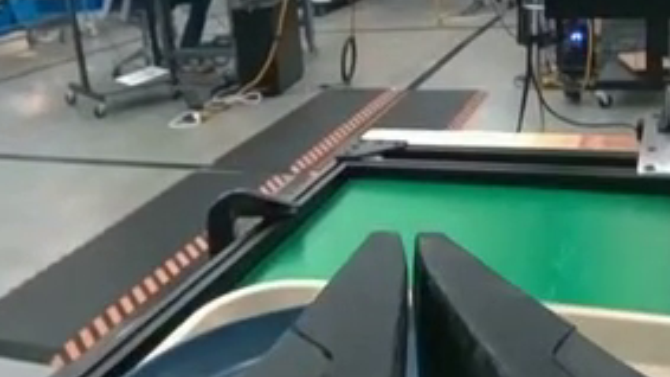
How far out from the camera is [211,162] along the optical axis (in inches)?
136.22

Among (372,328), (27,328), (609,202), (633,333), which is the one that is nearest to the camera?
(372,328)

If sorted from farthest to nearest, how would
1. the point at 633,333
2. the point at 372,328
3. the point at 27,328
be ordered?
the point at 27,328
the point at 633,333
the point at 372,328

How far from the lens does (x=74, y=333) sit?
2.22 m

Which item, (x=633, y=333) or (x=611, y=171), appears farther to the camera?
(x=611, y=171)

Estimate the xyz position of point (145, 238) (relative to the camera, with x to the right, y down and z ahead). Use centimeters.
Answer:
(-67.5, 17.4, 276.1)

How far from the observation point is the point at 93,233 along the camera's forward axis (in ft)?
9.37

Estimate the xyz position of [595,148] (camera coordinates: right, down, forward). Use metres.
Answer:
(0.259, -0.041, 0.759)

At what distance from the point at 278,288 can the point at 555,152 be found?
0.36 metres

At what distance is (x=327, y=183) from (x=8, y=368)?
1.66 meters

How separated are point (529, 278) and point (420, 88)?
11.707 ft

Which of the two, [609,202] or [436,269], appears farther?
[609,202]

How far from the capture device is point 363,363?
6.8cm

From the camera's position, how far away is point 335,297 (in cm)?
8.4

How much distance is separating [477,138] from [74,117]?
3928 millimetres

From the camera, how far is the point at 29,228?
2975 millimetres

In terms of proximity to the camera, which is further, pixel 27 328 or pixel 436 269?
pixel 27 328

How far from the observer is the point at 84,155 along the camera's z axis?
12.220 feet

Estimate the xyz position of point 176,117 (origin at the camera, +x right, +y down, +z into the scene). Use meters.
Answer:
(-0.865, -0.392, 4.180)

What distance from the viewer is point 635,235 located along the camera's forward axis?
59.8cm

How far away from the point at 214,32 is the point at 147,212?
2253 mm

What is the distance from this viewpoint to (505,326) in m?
0.08

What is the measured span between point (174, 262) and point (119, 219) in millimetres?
491
